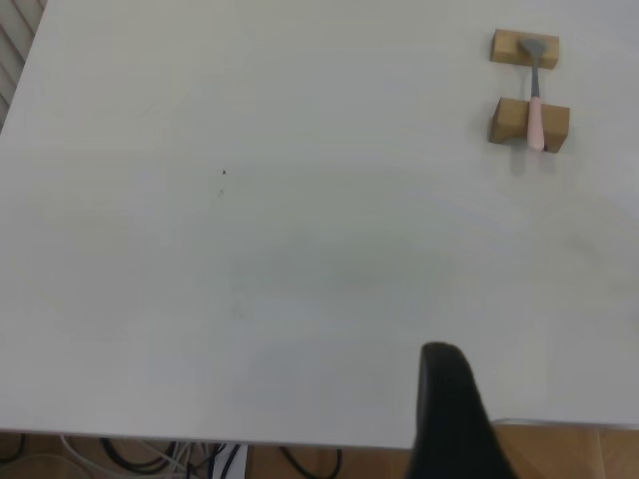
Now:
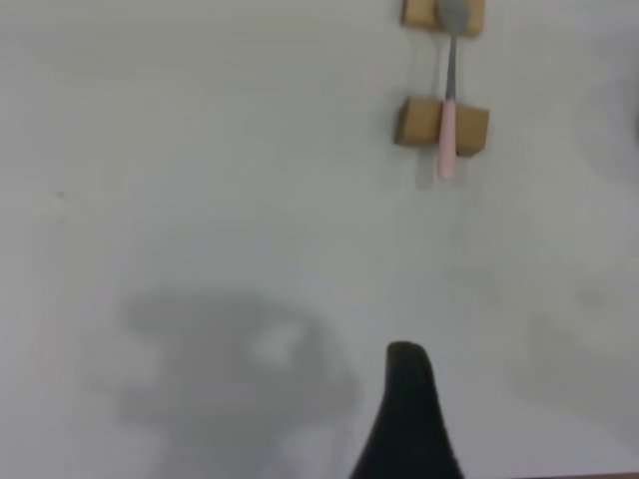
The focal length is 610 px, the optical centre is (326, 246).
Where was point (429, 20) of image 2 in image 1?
[513, 51]
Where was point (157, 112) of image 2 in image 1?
[297, 122]
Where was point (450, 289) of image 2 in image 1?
[548, 253]
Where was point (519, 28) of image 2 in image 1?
[591, 61]
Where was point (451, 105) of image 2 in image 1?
[536, 100]
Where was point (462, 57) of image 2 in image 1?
[544, 81]
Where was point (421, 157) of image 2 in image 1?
[514, 150]
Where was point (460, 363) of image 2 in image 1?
[563, 315]
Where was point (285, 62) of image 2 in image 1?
[397, 88]
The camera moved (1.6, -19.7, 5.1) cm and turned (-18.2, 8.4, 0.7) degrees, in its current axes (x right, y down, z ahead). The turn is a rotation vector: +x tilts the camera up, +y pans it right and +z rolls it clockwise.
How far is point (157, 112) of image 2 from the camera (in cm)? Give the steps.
Same point in image 1: (297, 122)
Lens distortion: small
With the camera's turn undone = (297, 122) rotated by (18.2, -8.4, -0.7) degrees = (192, -106)
Shift in y = -106 − 112 = -218 px
Pixels from centre = -106 − 246 = -352 px
Depth = (focal length × move down − pixels from centre × move ahead) ÷ shift = (610 × (-19.7) − (-352) × 5.1) ÷ (-218) = (-12017 − (-1795.2)) ÷ (-218) = -10221.8 ÷ (-218) = 46.9 cm
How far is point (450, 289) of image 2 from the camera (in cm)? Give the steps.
Same point in image 1: (548, 253)
Lens distortion: small
With the camera's turn undone = (548, 253) rotated by (18.2, -8.4, -0.7) degrees = (457, 55)
Shift in y = 55 − 289 = -234 px
Pixels from centre = 55 − 246 = -191 px
Depth = (focal length × move down − pixels from centre × move ahead) ÷ shift = (610 × (-19.7) − (-191) × 5.1) ÷ (-234) = (-12017 − (-974.1)) ÷ (-234) = -11042.9 ÷ (-234) = 47.2 cm
